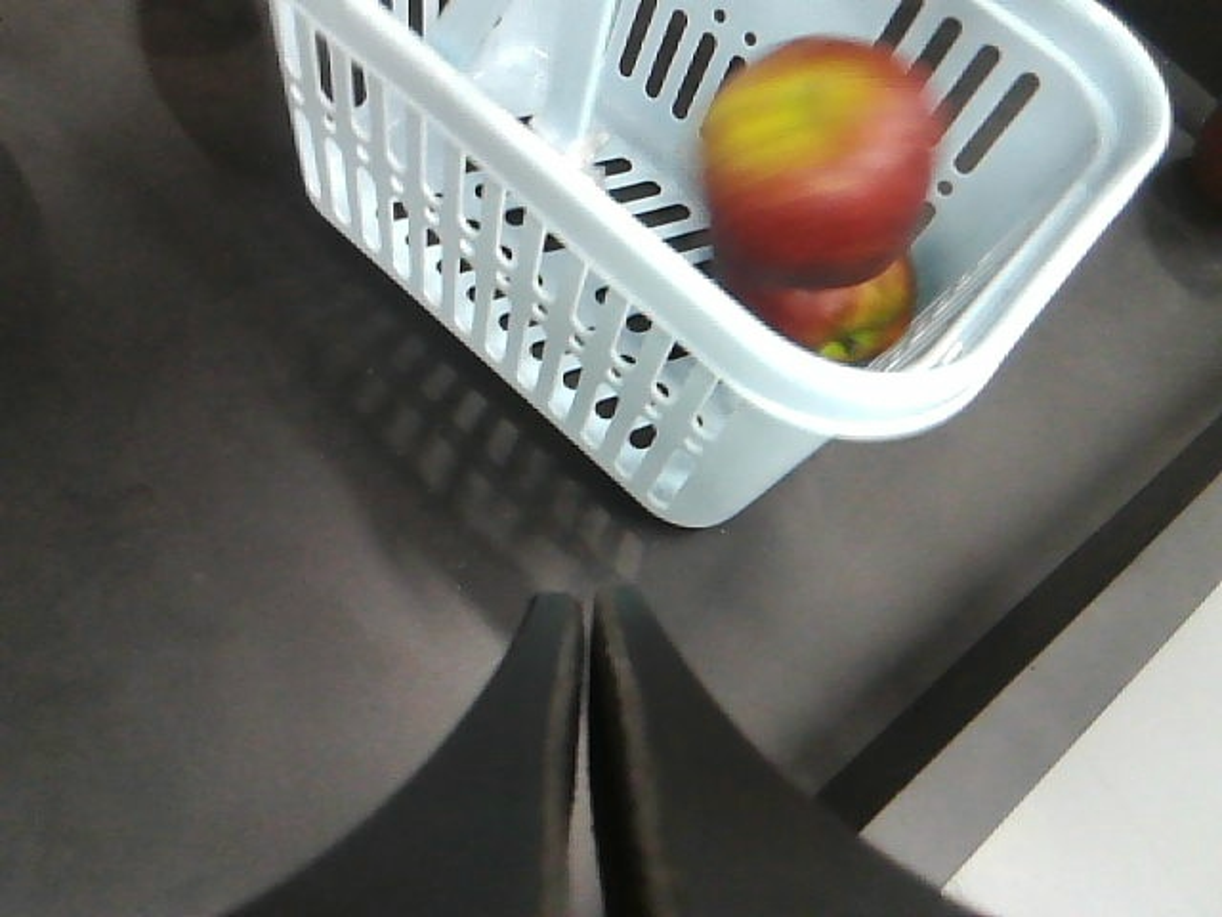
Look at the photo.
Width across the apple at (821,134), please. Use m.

Around 0.081 m

